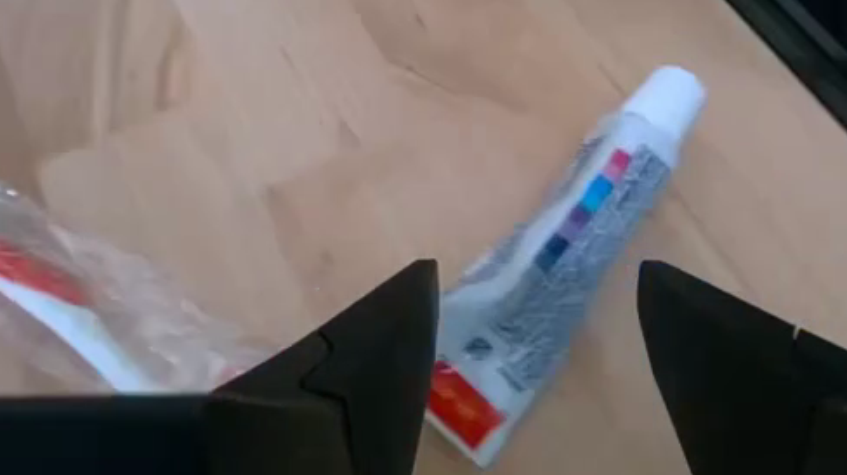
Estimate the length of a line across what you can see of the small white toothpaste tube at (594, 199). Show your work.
Actual size ~ 10.1 cm
Edge pixels: (434, 425), (685, 72)
Apparent size = sqrt((685 - 434)**2 + (425 - 72)**2) = 433 px
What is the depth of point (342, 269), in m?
0.135
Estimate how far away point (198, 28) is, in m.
0.161
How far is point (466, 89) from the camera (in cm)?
15.8
